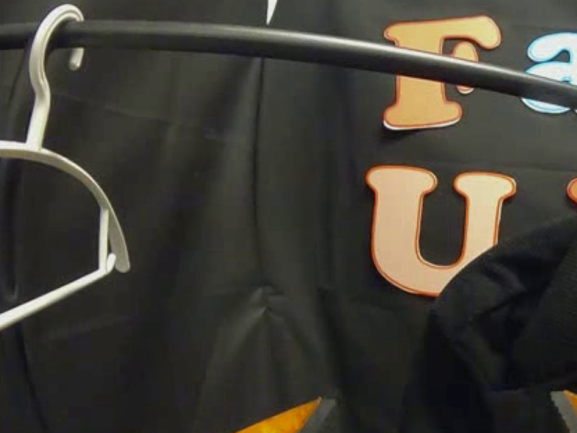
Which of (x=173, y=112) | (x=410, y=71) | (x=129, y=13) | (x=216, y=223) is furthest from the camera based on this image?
(x=216, y=223)

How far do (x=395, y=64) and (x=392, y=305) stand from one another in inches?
35.21

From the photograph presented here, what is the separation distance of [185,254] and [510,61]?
2.977 ft

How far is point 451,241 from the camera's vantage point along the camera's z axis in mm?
973

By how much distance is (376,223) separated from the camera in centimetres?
106.8

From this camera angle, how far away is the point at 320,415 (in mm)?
139

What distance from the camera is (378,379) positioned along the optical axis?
1.07 m

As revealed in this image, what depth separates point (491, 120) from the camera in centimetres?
92.7

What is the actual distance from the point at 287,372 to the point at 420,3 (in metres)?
1.19

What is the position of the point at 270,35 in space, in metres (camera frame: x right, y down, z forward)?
(-0.017, -0.119, 0.245)

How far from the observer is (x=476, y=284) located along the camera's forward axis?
333 mm

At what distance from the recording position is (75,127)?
0.67 m

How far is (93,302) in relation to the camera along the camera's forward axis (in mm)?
709

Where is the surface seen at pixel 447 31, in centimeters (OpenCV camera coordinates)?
(37.4, -54.1, 99.2)

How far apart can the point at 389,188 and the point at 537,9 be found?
658 mm

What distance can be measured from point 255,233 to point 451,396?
0.90 m

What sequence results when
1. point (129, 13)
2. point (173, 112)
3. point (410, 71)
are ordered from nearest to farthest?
point (410, 71) → point (129, 13) → point (173, 112)

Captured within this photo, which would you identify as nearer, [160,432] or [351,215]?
[160,432]

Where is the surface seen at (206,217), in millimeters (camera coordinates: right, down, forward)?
(-193, 5, 1021)

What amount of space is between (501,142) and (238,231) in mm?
685

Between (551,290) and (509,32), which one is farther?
(509,32)

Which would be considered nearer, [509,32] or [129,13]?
[129,13]

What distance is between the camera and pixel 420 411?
338mm
